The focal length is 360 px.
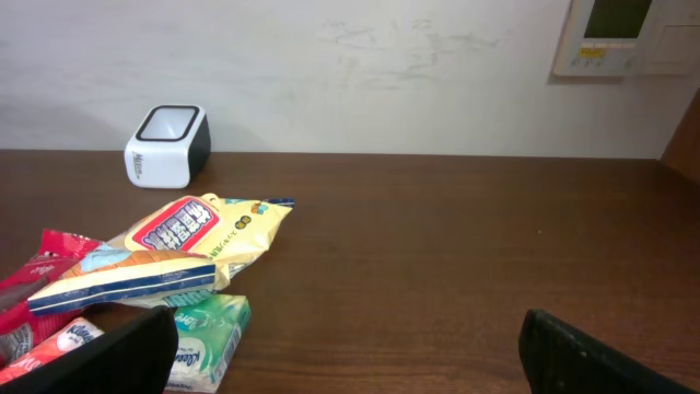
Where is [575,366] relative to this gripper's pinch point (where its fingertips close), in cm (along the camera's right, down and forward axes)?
(4.7, 0.0, -2.2)

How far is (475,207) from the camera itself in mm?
481

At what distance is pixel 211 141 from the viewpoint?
62.7cm

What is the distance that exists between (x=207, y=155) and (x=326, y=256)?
0.306 meters

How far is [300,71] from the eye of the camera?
0.569 meters

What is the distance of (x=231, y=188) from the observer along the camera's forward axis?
51.6 centimetres

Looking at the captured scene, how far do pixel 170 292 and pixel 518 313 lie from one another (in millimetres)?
300

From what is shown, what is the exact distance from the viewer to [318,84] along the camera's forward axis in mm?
579

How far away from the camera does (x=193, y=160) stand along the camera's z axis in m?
0.509

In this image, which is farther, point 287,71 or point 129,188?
point 287,71

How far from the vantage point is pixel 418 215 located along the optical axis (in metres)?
0.461

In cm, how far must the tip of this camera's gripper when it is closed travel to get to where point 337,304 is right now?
24.0

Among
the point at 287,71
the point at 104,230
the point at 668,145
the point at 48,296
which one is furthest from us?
the point at 668,145

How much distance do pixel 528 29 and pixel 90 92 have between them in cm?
71.0

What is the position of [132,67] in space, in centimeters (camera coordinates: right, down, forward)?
(-34.3, -20.5, 56.4)

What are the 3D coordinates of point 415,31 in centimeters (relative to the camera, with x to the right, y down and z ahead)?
(10.4, -25.1, 54.0)

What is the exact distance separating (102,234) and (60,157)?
304 millimetres

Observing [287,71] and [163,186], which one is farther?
[287,71]

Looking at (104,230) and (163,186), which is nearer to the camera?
(104,230)

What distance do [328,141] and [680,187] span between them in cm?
56.5

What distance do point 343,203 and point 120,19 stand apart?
0.437m

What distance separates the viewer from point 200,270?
28.3cm

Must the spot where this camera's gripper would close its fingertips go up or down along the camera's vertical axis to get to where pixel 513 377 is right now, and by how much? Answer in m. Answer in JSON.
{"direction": "down", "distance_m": 0.101}

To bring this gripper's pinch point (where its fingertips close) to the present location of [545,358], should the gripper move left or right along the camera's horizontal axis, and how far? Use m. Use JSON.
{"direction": "right", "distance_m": 0.047}

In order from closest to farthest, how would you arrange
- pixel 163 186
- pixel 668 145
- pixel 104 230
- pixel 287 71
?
pixel 104 230 < pixel 163 186 < pixel 287 71 < pixel 668 145

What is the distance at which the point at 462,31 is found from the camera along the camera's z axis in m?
0.540

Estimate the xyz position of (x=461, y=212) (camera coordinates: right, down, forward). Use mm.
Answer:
(151, 23, 469)
